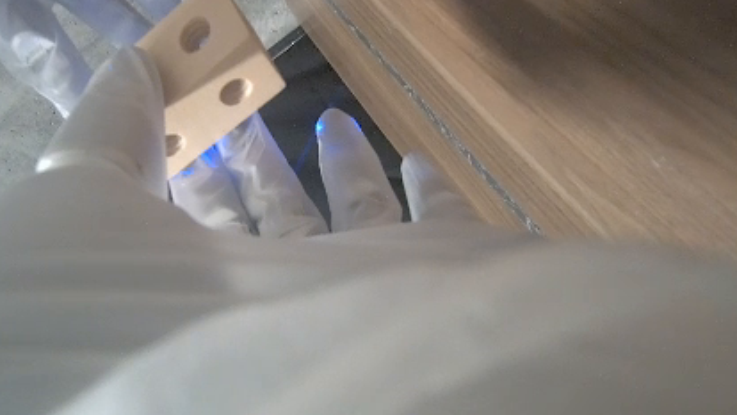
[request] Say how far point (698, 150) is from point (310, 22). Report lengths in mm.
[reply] Looks like 599 millimeters.
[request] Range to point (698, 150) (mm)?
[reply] Somewhere near 145 millimeters.
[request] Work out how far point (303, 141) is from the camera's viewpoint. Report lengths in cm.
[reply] Around 70.7 centimeters.
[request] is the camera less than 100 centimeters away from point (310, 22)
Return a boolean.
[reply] true
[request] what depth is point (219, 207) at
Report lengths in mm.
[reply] It's roughly 155 millimeters from the lens.
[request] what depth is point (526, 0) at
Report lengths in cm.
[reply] Somewhere near 17.0 centimeters.
